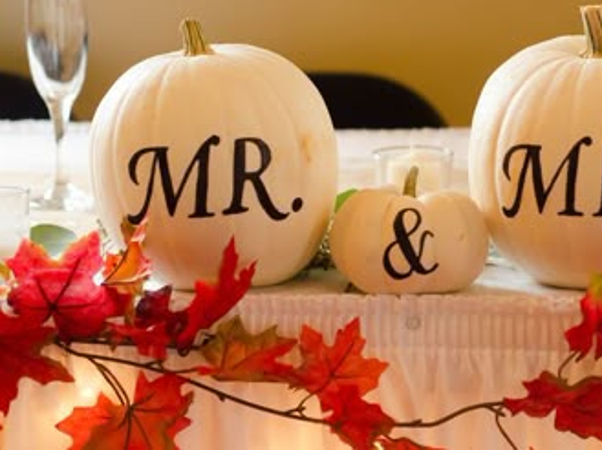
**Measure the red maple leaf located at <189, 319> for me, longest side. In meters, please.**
0.11 m

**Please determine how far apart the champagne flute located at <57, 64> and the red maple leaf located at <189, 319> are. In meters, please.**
0.62 m

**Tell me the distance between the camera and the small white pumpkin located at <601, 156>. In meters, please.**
1.74 m

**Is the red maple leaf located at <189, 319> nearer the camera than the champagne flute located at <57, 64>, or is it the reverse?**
the red maple leaf

